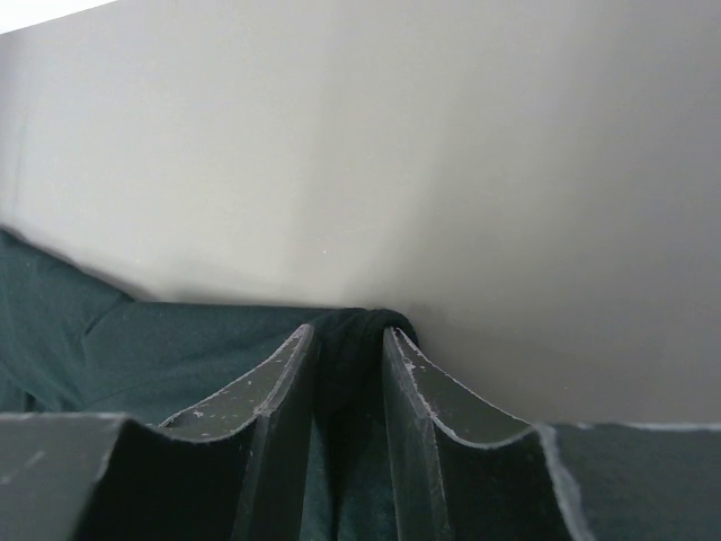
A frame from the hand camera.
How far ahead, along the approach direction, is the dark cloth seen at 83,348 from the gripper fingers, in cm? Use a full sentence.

The approach depth from the fingertips to the dark cloth seen at 83,348 is about 4.6 centimeters.

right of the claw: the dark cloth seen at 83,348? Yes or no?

No.

